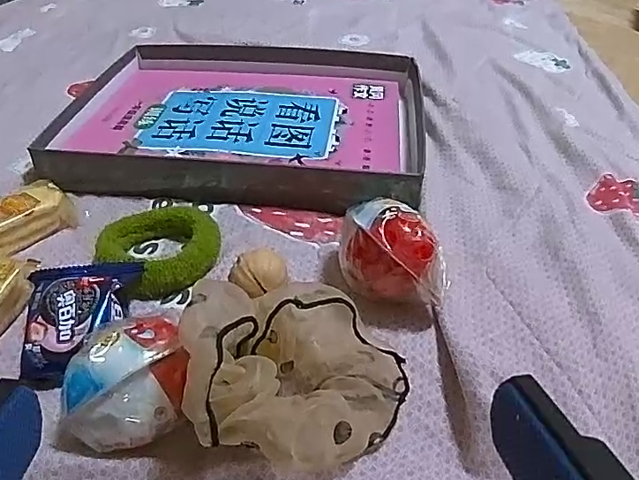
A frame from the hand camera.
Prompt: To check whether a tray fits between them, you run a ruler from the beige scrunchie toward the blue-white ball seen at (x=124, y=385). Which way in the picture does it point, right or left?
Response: Left

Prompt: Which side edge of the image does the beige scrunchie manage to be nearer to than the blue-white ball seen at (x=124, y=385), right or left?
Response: Right

